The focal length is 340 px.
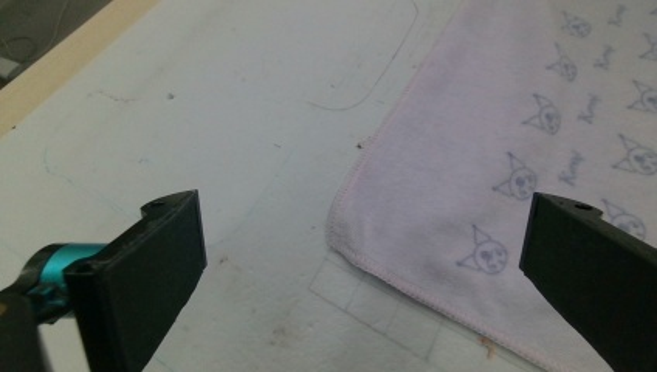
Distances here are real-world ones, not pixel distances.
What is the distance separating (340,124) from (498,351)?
16.5cm

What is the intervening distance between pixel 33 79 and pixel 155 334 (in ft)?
1.07

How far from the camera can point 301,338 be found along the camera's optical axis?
0.586ft

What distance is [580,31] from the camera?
10.47 inches

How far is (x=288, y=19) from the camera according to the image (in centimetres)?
29.2

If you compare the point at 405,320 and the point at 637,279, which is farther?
the point at 405,320

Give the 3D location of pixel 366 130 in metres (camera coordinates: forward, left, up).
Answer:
(0.235, -0.026, 0.038)

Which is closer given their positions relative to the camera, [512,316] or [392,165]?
[512,316]

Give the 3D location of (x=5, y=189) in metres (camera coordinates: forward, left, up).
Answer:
(0.232, 0.224, -0.003)

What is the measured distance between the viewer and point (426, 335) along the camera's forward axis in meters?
0.18

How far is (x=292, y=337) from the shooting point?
0.18m

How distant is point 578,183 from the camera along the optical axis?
208 mm

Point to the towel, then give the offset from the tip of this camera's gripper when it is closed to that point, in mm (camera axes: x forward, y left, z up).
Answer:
(498, 126), offset (116, -107, 48)

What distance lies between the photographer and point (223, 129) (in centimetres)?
24.4

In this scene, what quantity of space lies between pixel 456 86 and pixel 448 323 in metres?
0.17

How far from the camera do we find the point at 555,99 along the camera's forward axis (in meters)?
0.24

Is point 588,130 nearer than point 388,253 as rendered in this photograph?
No

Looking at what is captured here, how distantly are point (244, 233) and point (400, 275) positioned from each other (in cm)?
9.6
